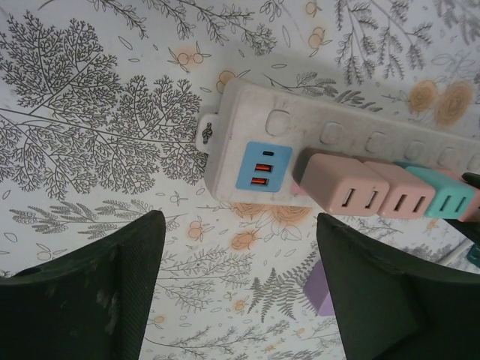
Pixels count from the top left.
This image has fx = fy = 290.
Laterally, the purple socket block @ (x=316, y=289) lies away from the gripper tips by 7.9 cm right.
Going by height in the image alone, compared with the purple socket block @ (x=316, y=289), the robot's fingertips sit higher.
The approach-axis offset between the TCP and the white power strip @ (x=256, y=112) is 6.3 cm.
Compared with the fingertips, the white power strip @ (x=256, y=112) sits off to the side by 0.9 cm right.
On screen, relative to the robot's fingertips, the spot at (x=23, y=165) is higher.
